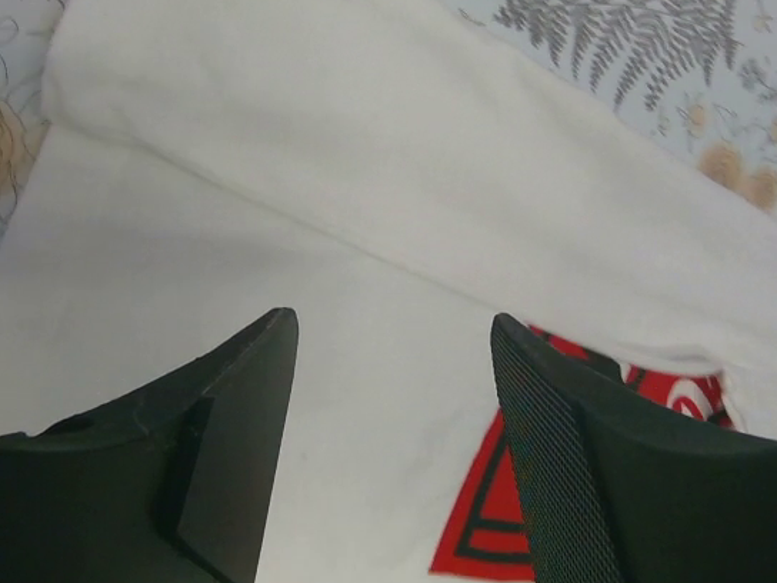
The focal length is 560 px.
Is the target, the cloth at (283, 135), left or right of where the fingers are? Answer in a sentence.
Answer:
Relative to my fingers, the cloth at (283, 135) is on my left.
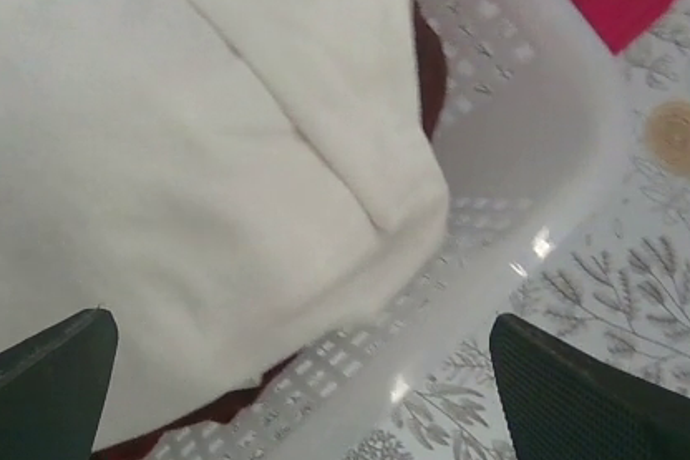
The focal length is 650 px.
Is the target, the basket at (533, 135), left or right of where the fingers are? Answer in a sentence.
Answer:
Relative to my fingers, the basket at (533, 135) is on my right.
